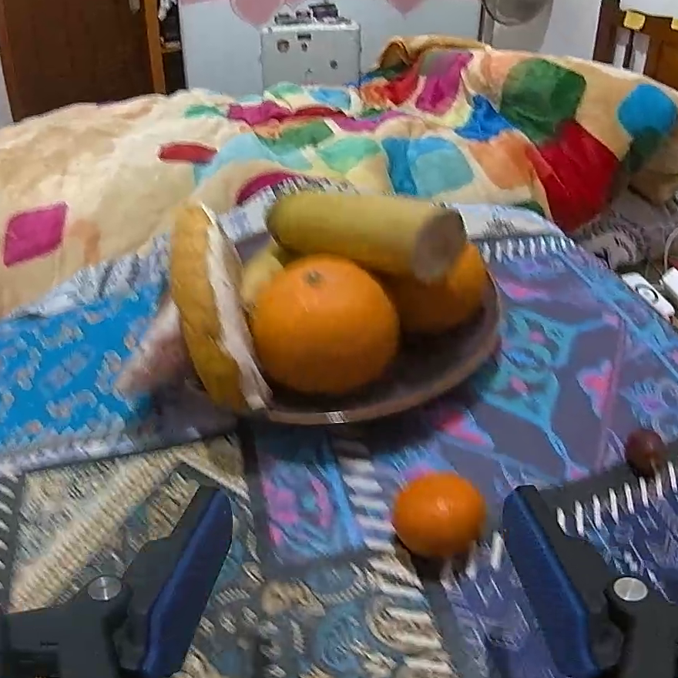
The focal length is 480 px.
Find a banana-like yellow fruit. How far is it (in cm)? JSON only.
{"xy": [368, 233], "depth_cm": 20.2}
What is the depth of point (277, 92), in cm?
94.5
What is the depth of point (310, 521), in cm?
18.3
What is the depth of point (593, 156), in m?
0.561
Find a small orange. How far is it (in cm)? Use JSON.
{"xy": [439, 515], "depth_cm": 15.7}
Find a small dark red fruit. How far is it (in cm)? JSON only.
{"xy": [646, 451], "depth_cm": 19.1}
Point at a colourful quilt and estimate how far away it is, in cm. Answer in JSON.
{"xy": [368, 137], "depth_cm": 59.4}
